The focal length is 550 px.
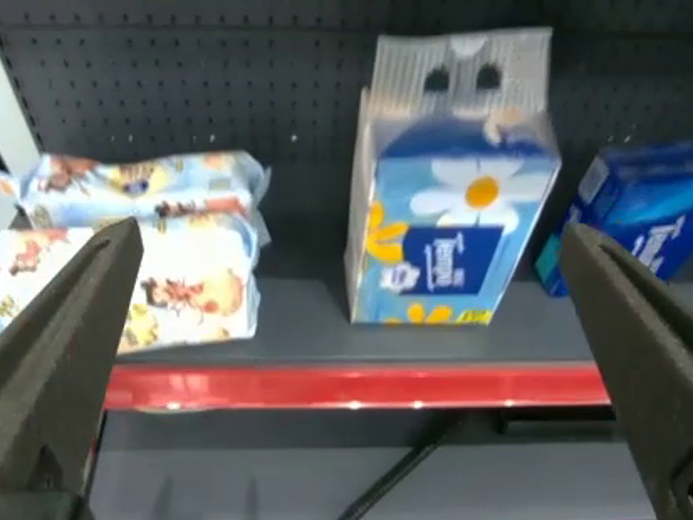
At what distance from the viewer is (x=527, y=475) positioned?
2.829 ft

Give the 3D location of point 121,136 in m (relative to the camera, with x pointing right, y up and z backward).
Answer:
(-0.265, 0.146, -0.640)

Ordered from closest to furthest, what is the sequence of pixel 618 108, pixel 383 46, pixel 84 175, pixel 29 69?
pixel 383 46 < pixel 84 175 < pixel 29 69 < pixel 618 108

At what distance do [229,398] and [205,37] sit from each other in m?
0.36

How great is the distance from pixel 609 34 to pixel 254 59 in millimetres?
367

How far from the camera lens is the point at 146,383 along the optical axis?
48.4cm

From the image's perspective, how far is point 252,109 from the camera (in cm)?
62.4

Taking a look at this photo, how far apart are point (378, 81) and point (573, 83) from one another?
0.34m

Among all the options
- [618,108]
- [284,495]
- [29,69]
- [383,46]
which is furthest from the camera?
[284,495]

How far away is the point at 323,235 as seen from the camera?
1.994 ft

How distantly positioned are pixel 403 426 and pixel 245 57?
0.60m

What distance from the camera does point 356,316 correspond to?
516 mm

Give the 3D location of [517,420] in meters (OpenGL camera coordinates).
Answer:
(0.266, -0.249, -0.887)

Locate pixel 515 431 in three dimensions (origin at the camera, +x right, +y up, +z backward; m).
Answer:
(0.265, -0.269, -0.893)

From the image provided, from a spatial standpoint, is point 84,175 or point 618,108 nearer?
point 84,175

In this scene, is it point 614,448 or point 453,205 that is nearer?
point 453,205

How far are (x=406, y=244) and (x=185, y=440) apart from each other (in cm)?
57.4

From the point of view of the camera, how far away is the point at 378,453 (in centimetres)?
86.1

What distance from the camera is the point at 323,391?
506 millimetres

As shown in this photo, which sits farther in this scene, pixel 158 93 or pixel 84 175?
pixel 158 93

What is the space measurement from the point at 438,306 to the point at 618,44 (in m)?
0.34

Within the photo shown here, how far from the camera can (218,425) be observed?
0.86 metres

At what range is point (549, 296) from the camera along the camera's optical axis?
58.1cm
